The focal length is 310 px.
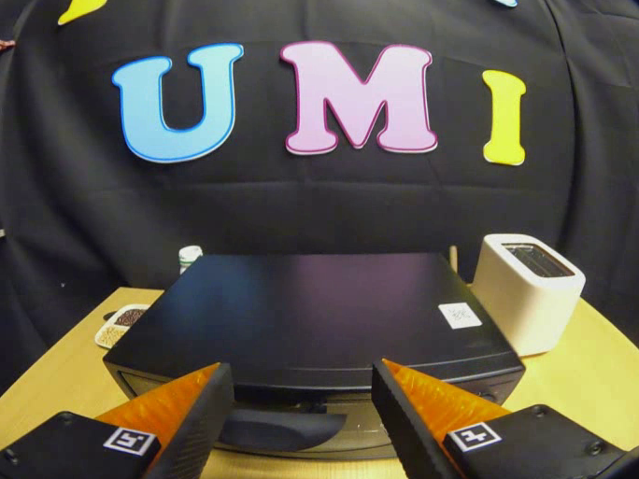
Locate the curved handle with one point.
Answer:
(277, 429)

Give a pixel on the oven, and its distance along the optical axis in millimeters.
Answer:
(312, 316), 246 millimeters

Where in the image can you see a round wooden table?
(596,377)

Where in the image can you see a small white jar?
(190, 257)

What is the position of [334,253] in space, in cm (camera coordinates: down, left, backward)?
(3.9, -3.8, -74.6)

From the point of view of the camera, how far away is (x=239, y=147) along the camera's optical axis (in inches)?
24.92

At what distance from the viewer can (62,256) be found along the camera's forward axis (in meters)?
0.629

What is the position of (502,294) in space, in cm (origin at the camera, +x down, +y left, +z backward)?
(10.0, -29.4, -42.2)

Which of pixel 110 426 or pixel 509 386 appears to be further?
pixel 509 386

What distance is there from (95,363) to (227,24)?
83.7 cm

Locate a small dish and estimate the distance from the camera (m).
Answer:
(120,323), 0.469 m

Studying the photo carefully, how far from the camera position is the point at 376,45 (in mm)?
563

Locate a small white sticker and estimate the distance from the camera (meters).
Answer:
[458, 315], 0.231 meters

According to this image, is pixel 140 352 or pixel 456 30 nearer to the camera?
pixel 140 352

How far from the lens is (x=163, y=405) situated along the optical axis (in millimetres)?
90

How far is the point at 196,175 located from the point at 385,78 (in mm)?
503

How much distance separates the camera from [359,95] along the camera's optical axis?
61.1 cm

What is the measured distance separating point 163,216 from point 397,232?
1.893ft

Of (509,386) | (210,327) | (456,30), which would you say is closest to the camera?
(509,386)

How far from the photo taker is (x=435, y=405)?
0.093m

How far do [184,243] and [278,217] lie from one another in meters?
0.248

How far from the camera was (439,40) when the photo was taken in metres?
0.561

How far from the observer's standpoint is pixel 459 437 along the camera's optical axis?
6.3cm
